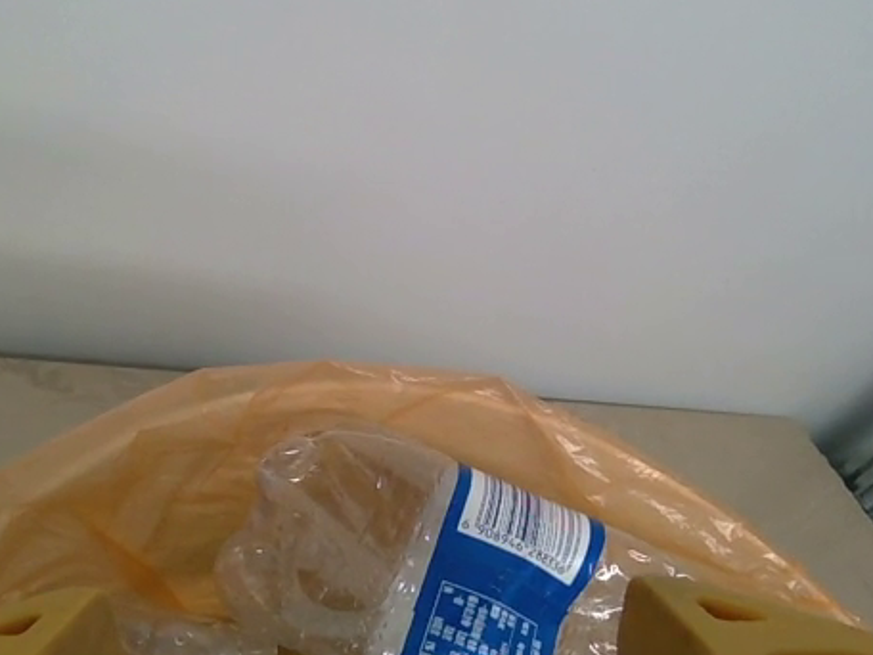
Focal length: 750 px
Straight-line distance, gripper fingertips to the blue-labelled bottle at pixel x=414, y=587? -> 8.5 cm
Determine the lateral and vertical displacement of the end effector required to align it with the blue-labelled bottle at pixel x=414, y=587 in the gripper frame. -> 1.2 cm to the right and 5.6 cm down
